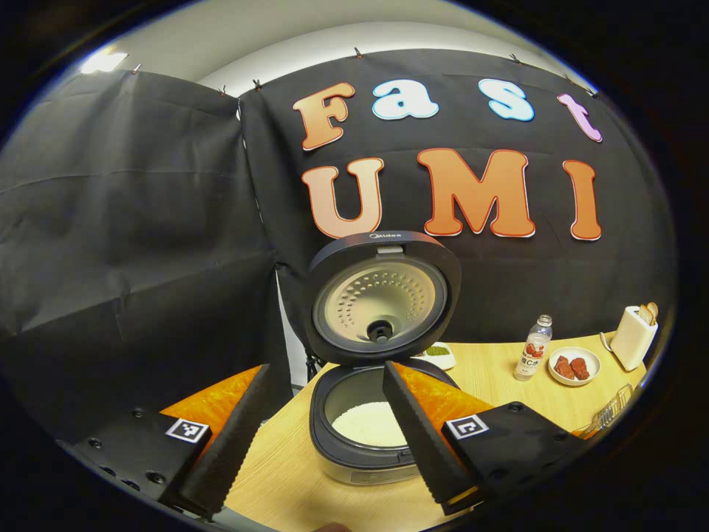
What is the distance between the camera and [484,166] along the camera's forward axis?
0.601 metres

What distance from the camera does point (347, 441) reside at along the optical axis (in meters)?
0.218

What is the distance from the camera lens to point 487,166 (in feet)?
1.957

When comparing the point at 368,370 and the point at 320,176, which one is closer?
the point at 368,370

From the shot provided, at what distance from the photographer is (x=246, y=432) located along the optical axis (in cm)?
7.8

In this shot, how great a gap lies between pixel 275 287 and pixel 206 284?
1.431 ft

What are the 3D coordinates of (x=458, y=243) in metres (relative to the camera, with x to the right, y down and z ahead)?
(0.328, -0.079, 0.689)

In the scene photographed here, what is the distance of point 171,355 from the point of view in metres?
0.503

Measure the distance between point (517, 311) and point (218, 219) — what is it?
1140mm

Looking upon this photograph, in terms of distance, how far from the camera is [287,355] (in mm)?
1237

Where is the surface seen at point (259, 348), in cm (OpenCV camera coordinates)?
(-42.3, 43.1, 95.2)

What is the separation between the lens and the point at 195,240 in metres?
0.658

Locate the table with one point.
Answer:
(286, 480)

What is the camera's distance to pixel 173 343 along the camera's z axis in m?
0.518

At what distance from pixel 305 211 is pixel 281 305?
1.816 feet

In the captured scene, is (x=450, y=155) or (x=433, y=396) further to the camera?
(x=450, y=155)

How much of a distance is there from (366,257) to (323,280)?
0.070 metres

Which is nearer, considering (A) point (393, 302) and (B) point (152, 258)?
(A) point (393, 302)
